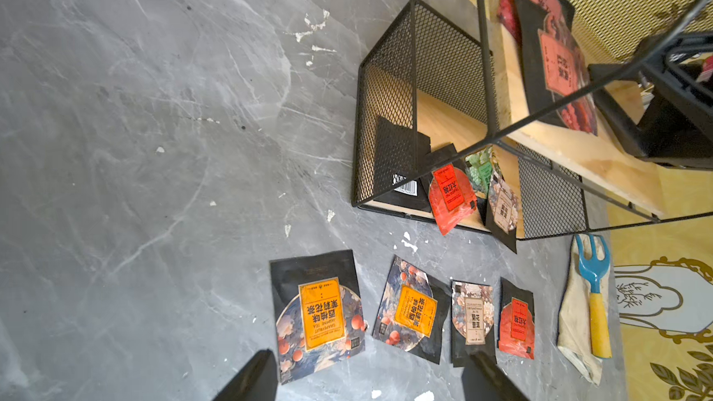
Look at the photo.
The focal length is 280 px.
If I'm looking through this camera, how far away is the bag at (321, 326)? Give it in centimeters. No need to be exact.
24 cm.
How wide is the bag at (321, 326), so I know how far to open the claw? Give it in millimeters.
79 mm.
